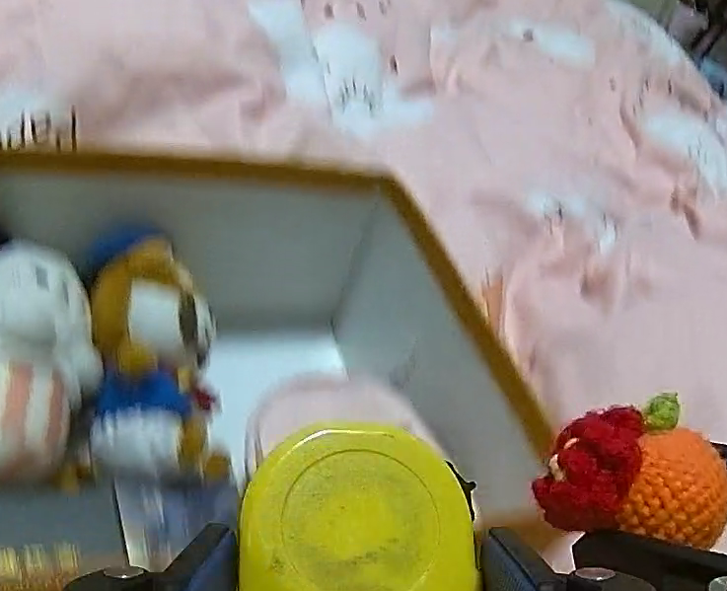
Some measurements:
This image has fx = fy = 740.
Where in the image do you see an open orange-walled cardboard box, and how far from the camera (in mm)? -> (462, 301), 332 mm
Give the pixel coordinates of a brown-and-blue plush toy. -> (150, 371)
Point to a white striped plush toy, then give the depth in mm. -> (14, 359), 282 mm
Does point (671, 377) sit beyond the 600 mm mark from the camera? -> No.
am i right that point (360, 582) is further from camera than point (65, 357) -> No.
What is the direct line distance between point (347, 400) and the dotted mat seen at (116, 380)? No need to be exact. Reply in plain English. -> No dotted mat in view, so I can't say.
